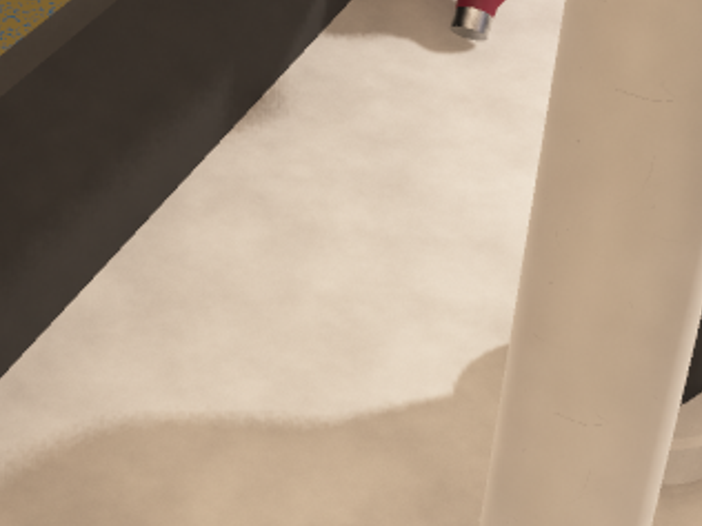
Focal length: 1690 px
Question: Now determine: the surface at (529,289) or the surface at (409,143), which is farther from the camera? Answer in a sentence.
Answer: The surface at (409,143) sits farther back.

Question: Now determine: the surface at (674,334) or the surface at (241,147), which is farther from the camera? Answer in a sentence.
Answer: The surface at (241,147) sits farther back.

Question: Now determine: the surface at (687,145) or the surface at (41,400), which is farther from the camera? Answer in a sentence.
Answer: The surface at (41,400) sits farther back.

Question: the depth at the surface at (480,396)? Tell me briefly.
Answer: Looks like 38.1 in.

